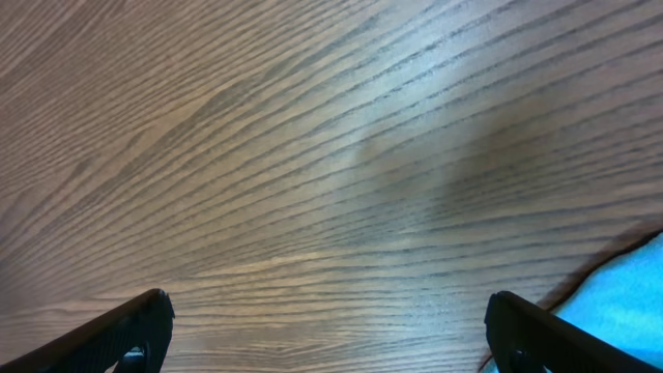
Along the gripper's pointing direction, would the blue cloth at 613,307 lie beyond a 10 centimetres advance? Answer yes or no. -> no
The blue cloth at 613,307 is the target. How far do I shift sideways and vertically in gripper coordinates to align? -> 0.144 metres to the right / 0.055 metres down
